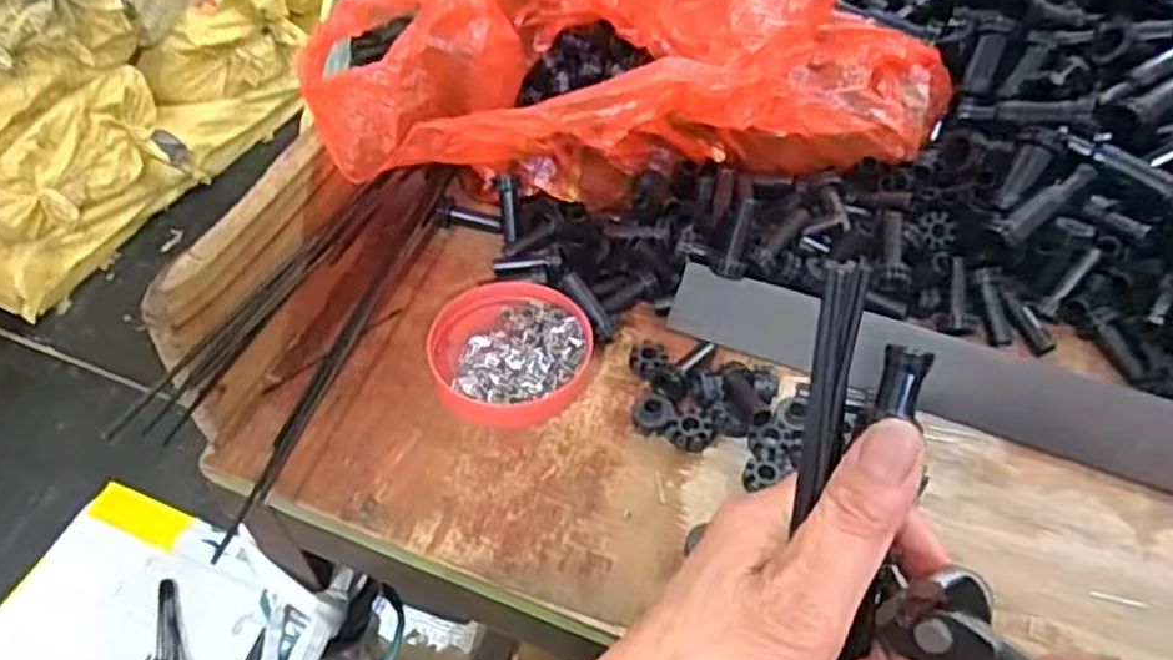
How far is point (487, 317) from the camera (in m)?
0.426
